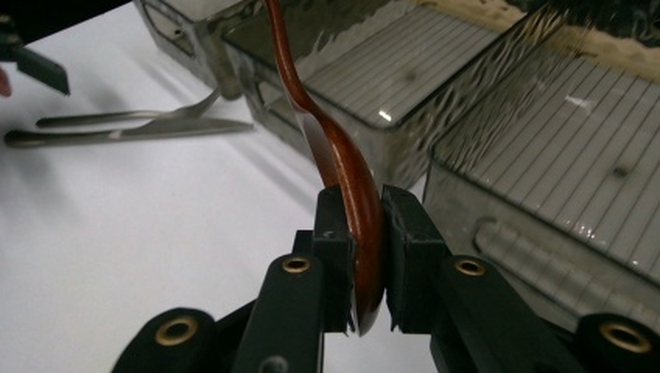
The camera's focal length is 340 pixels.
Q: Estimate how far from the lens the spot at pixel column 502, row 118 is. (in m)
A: Around 0.227 metres.
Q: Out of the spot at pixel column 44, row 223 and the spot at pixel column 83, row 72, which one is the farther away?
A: I think the spot at pixel column 83, row 72.
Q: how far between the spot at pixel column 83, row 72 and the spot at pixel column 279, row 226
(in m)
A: ~0.317 metres
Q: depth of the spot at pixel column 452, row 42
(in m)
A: Somewhere near 0.329 metres.
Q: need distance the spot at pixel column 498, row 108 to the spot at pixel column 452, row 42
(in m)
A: Approximately 0.156 metres.
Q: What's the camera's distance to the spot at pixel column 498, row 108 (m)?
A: Its depth is about 0.205 metres.
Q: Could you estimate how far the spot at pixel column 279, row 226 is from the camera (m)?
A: Estimated at 0.225 metres.
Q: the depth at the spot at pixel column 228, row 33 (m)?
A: Estimated at 0.235 metres.
